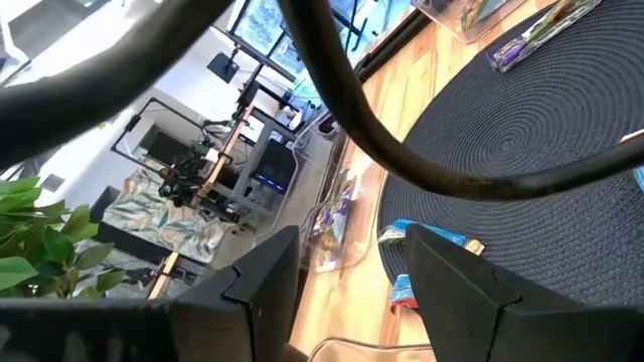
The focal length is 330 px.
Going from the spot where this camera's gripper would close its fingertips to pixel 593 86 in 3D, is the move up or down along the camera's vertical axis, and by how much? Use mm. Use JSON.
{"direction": "up", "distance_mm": 104}

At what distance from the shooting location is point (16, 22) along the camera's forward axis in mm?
2964

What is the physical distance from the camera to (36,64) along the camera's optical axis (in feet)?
9.77

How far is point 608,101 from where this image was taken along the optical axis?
10.37 inches

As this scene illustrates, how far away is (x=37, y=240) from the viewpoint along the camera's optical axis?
28.2 centimetres

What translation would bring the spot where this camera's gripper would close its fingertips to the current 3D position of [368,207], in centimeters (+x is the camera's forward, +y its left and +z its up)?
(38.5, -5.7, -1.6)

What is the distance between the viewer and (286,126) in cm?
403.4

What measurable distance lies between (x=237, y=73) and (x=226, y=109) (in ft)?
1.57

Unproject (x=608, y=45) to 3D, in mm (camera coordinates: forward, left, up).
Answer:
(289, -254, 125)

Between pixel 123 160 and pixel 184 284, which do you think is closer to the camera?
pixel 184 284

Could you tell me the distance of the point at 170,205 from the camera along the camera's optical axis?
3.70m

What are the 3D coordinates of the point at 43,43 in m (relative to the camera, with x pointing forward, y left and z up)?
(3.022, 2.629, 1.321)

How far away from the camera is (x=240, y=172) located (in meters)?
3.49

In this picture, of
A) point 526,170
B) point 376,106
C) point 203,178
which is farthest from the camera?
point 203,178

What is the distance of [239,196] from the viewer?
340.6 centimetres

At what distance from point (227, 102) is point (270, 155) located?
128.6 centimetres

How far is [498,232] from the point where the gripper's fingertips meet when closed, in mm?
230

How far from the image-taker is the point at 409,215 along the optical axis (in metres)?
0.40

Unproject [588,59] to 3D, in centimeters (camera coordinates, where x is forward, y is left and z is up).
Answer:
(29.8, -24.4, 11.6)

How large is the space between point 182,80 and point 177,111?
450 millimetres

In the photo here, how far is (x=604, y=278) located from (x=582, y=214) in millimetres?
49

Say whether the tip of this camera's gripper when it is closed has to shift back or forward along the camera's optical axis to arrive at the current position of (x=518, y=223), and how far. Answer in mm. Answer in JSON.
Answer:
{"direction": "forward", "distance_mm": 165}

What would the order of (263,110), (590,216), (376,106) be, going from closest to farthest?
1. (590,216)
2. (376,106)
3. (263,110)

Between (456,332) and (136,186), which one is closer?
(456,332)

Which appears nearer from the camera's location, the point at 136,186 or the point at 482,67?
the point at 482,67

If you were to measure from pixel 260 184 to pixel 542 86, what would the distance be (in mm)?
3534

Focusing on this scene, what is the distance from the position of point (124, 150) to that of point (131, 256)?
3.960 ft
